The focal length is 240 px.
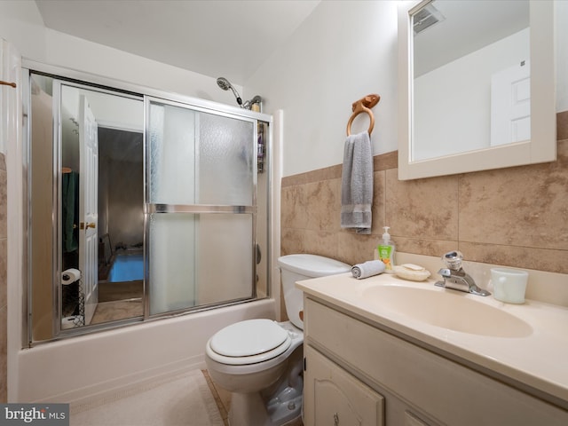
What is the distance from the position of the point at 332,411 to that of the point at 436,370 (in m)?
0.41

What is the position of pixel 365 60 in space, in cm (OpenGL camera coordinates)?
(40, 75, -117)

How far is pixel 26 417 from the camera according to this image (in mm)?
964

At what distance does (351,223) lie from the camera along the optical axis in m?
1.12

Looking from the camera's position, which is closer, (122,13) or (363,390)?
(363,390)

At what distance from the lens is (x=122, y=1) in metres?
1.45

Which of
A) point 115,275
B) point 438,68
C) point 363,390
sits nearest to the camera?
point 363,390

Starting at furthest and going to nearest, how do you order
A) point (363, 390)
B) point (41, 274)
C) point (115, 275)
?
point (115, 275)
point (41, 274)
point (363, 390)

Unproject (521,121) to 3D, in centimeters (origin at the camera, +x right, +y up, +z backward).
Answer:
(69, 27, -69)

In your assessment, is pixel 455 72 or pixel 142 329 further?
pixel 142 329

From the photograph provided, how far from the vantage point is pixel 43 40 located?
1.60 m

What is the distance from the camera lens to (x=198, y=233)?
1701 mm

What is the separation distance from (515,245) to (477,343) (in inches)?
17.9

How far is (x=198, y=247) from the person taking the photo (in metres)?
1.70

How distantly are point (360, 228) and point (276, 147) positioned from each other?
3.34ft

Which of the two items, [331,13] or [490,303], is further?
[331,13]

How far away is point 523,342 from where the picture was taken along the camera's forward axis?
0.45 m

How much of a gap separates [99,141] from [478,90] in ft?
9.59

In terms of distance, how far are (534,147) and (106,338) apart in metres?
2.01

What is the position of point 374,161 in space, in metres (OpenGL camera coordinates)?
(0.43, 0.24, -1.11)

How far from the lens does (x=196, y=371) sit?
59.6 inches

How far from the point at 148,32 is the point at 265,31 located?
0.84 metres

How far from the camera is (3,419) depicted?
3.05 feet
